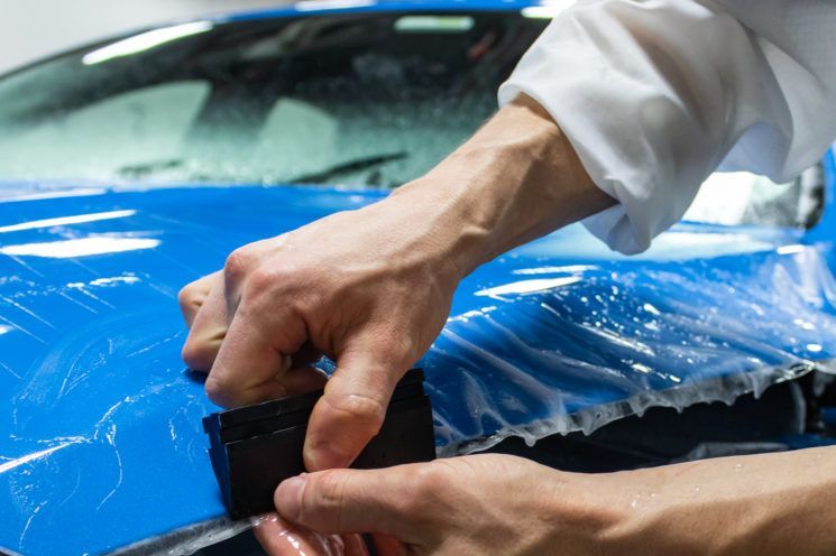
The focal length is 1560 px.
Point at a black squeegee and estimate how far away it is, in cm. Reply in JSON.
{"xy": [284, 432], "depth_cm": 66.4}
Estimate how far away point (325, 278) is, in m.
0.710
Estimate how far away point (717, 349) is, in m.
0.864
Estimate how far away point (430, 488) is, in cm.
64.3
